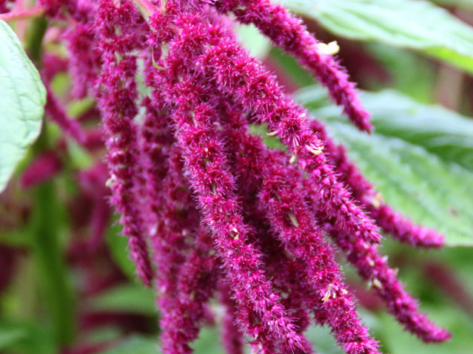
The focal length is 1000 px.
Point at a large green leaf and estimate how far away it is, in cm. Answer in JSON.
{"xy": [410, 31], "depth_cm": 49.0}
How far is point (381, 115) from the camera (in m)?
0.571
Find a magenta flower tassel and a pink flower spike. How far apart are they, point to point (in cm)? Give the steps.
Magenta flower tassel: pixel (121, 126), depth ≈ 39.4 cm
Pink flower spike: pixel (271, 114), depth ≈ 38.4 cm
Gap across the image ≈ 5.9 cm
Depth gap = 39.4 - 38.4 = 1.0 cm
Straight-line distance = √(gap across the image² + depth gap²) = √(5.9² + 1.0²) = 6.0 cm
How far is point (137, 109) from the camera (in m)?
0.399
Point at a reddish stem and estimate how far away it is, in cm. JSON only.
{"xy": [22, 14], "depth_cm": 43.5}
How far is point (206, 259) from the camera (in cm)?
40.4
